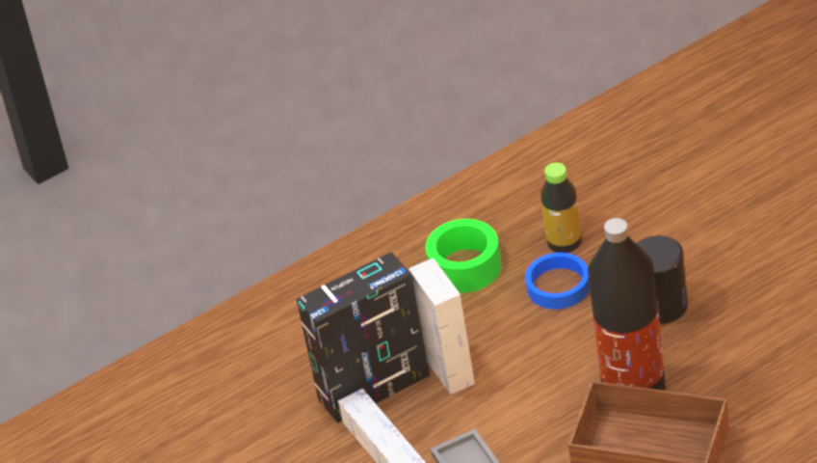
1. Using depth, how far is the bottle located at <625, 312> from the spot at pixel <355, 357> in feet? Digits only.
1.3
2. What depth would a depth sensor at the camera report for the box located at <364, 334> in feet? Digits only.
13.2
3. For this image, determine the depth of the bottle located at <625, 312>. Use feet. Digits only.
12.8
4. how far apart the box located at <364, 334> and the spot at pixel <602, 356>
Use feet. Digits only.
1.1
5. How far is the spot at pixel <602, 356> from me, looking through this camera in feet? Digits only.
13.1
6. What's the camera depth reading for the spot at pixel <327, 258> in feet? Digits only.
14.3
